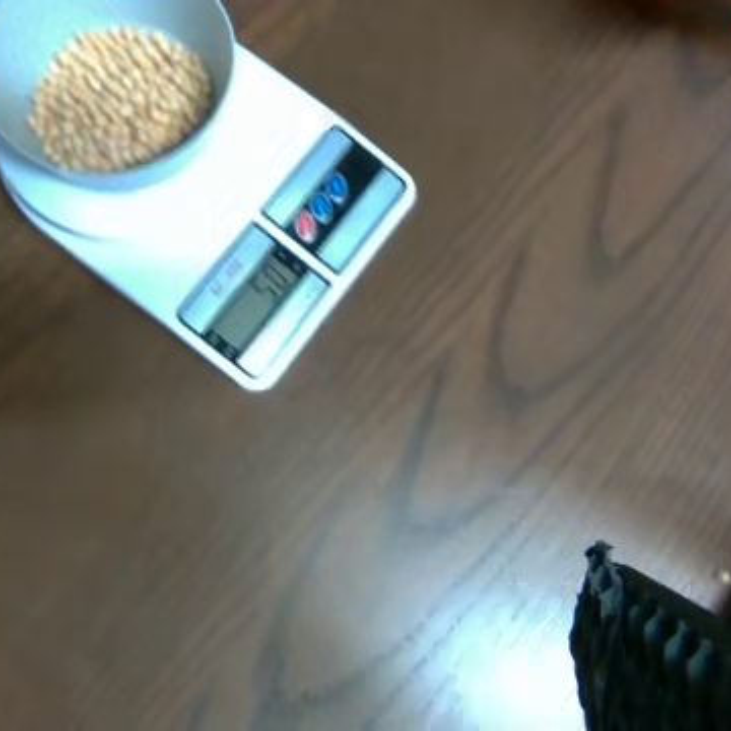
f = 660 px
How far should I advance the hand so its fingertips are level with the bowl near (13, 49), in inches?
11.2 in.
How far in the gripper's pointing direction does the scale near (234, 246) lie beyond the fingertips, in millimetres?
276 mm.
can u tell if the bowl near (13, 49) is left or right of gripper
Left.
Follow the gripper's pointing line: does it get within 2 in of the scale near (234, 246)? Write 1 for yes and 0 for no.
1
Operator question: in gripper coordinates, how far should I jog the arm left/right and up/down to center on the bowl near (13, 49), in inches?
Left: 5.0 in, up: 2.7 in.
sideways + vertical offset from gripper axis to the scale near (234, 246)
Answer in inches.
Left: 0.8 in, down: 1.1 in.
